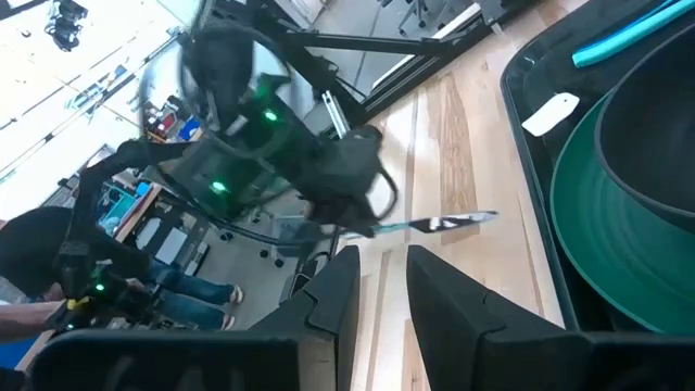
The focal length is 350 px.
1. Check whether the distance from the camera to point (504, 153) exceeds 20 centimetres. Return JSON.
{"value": true}
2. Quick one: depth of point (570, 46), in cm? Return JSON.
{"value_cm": 41.6}
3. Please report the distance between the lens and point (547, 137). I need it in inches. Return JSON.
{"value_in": 13.7}
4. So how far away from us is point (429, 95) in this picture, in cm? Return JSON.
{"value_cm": 62.7}
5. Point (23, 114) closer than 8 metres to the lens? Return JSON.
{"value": true}
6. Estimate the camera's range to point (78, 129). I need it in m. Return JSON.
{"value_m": 3.617}
